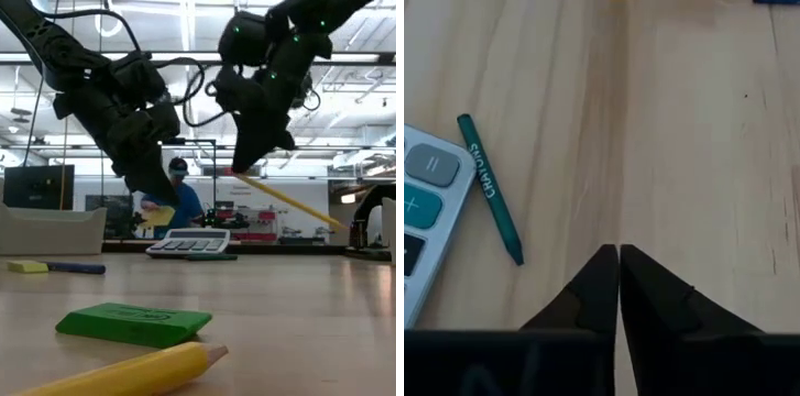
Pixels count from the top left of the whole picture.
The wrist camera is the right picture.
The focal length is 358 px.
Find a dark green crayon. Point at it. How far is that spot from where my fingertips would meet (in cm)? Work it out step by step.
Where the fingertips would meet: at (624, 263), depth ≈ 11.0 cm
Dark green crayon: at (490, 189), depth ≈ 18.2 cm
Forward = object depth - fingertip depth = 18.2 - 11.0 = 7.2 cm
Right of the fingertips ≈ -6.2 cm
Down from the fingertips ≈ -2.5 cm
Distance = sqrt(forward^2 + right^2 + down^2) = sqrt(7.2^2 + (-6.2)^2 + (-2.5)^2) = 9.8 cm
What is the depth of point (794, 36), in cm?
27.4
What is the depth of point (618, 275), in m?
0.082
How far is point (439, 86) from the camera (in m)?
0.205
